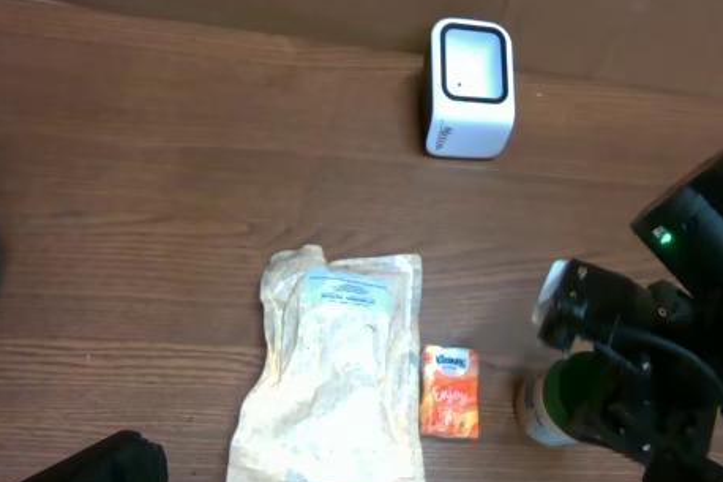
longest dimension the packet seen at (449,413)
7.4cm
narrower than 3cm, the packet seen at (449,413)? Reply YES or NO.
NO
Please tell me the depth of the pale pouch as seen from the camera.
40.3cm
